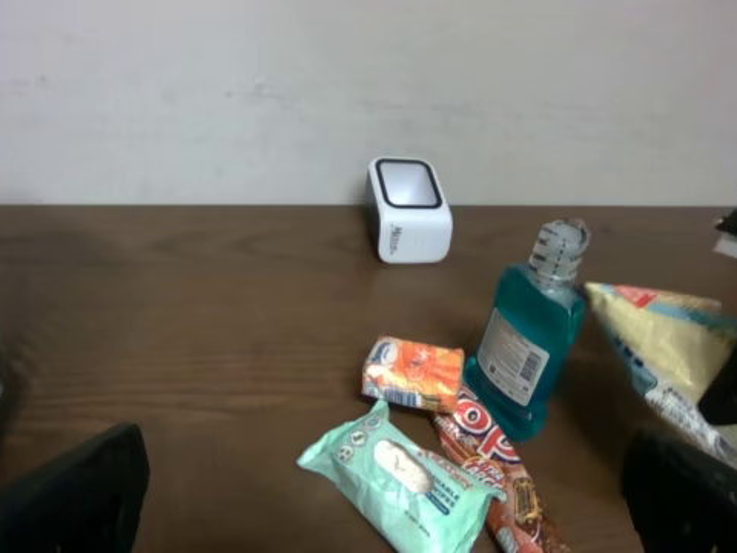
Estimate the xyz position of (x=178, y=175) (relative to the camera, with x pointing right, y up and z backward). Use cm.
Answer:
(-23.3, 12.4, -61.8)

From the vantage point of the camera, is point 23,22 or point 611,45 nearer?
point 23,22

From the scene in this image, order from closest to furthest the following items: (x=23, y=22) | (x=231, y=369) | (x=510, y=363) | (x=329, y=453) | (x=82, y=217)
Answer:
(x=329, y=453) < (x=510, y=363) < (x=231, y=369) < (x=23, y=22) < (x=82, y=217)

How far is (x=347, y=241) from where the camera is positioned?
2.013 ft

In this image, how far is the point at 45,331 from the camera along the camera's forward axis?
16.96 inches

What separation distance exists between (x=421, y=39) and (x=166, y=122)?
0.317 metres

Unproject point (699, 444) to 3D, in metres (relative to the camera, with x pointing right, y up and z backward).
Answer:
(0.197, -0.100, -0.289)

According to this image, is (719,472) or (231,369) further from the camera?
(231,369)

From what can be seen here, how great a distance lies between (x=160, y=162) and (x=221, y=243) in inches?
5.25

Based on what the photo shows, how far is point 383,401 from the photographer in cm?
37.9

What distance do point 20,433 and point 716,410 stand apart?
0.449 m

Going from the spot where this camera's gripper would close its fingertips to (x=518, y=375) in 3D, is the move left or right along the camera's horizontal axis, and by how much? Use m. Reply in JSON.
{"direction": "right", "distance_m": 0.110}

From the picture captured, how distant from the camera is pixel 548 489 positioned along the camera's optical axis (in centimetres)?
36.3

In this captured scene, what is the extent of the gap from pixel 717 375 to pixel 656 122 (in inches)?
23.46

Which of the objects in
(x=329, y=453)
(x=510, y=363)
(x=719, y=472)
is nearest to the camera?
(x=719, y=472)

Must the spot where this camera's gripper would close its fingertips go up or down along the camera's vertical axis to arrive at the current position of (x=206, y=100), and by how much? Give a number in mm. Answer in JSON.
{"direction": "up", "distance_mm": 237}

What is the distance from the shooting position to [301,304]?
503 millimetres

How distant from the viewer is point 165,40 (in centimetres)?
53.6

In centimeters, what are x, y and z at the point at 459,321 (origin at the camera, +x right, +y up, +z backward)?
(9.4, -4.7, -51.2)

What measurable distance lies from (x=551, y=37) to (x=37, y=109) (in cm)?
61.6

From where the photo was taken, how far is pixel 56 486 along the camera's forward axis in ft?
0.246

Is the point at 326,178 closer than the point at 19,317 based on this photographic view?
No

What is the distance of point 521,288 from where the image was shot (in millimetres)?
347

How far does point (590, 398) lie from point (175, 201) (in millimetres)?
526

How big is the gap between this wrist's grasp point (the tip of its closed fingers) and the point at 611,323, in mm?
288

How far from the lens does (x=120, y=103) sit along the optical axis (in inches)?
21.98

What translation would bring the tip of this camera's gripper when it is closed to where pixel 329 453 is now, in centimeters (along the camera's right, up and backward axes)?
(-2.8, -8.6, -24.3)
